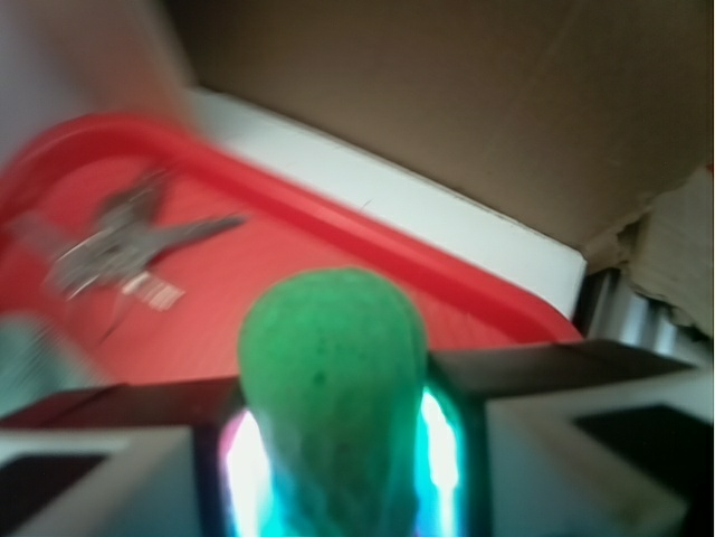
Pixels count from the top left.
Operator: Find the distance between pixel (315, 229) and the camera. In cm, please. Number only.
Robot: 17.3
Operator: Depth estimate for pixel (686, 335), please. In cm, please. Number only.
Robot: 15.7
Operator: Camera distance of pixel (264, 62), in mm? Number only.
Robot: 175
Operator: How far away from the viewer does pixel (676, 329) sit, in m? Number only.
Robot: 0.157
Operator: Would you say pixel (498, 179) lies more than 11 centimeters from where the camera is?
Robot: Yes.
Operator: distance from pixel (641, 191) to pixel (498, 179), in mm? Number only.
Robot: 58
